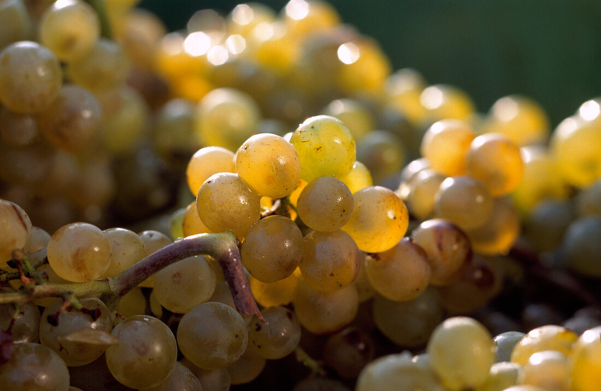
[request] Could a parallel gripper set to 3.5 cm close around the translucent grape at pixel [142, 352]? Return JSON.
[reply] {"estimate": true}
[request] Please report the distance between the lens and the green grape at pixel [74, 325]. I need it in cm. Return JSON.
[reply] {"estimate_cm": 16.1}
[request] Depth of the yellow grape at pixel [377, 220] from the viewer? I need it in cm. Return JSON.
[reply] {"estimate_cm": 18.6}
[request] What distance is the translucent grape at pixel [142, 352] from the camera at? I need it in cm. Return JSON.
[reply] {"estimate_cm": 16.2}
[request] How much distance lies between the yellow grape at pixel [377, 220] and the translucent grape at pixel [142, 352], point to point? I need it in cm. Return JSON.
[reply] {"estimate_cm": 5.8}
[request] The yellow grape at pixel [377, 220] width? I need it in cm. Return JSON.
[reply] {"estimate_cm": 1.5}
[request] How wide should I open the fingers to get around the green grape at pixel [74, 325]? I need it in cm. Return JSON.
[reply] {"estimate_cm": 1.4}
